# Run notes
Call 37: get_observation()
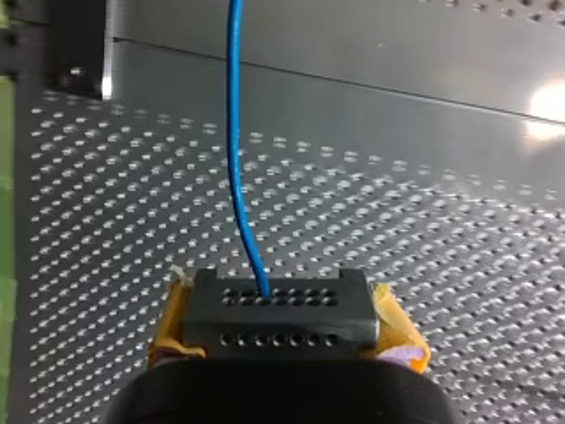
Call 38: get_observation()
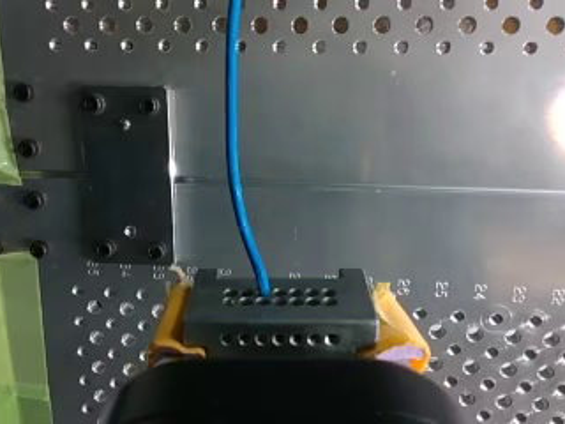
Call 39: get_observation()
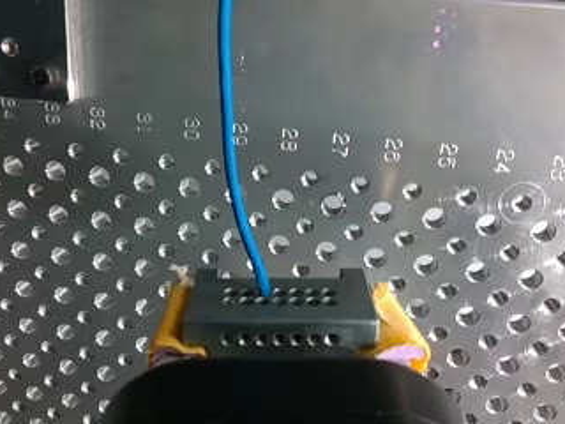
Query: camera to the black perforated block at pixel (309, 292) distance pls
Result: 11.8 cm
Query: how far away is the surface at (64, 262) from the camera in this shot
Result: 24.3 cm
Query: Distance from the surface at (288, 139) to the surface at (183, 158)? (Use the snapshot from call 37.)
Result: 9.3 cm
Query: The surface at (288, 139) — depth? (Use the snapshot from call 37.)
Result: 44.2 cm
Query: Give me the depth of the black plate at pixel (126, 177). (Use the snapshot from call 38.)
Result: 29.3 cm
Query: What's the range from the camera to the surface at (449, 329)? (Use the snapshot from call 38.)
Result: 29.6 cm
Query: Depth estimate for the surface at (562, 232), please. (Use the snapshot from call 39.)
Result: 20.5 cm
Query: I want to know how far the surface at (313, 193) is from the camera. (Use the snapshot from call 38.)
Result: 28.7 cm
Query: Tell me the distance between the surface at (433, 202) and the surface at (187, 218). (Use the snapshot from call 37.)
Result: 21.2 cm
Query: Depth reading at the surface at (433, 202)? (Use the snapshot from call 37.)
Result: 44.3 cm
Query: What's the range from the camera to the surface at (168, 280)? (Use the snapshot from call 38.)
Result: 30.8 cm
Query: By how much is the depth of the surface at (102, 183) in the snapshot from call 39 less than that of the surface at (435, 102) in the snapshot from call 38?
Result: 4.3 cm
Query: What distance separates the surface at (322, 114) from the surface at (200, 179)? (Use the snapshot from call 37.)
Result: 11.9 cm
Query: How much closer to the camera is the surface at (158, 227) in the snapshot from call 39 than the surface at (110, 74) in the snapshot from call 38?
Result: 5.4 cm
